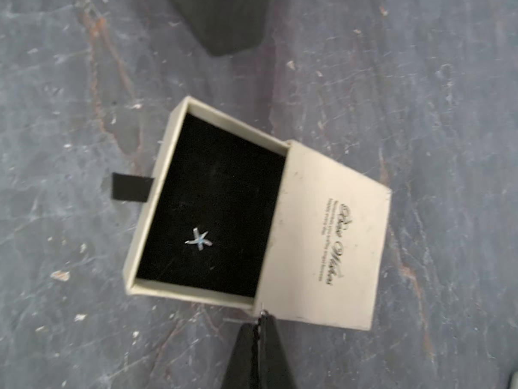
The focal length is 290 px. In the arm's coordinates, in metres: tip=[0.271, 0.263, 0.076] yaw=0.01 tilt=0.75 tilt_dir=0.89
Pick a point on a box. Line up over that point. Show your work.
Box: pixel (290, 215)
Spot straight below the gripper: (193, 296)
Offset right in the image ~ 0.035 m
Offset up in the image ~ 0.041 m
Image right, in the arm's axes = (cos(yaw), sin(yaw)) = (cos(0.01), sin(0.01)) = (1.000, 0.010)
Image up, in the arm's axes = (-sin(yaw), cos(yaw)) = (-0.010, 1.000)
Move = offset right * image right + offset up * image up = 0.035 * (1.000, 0.010) + 0.041 * (-0.010, 1.000) = (0.035, 0.041) m
Goal = tip + move = (0.271, 0.263) + (0.035, 0.041) = (0.306, 0.304) m
Distance to move = sqrt(0.035**2 + 0.041**2) = 0.054 m
Lined up to begin with (within 0.02 m)? 0.054 >= 0.02, so no
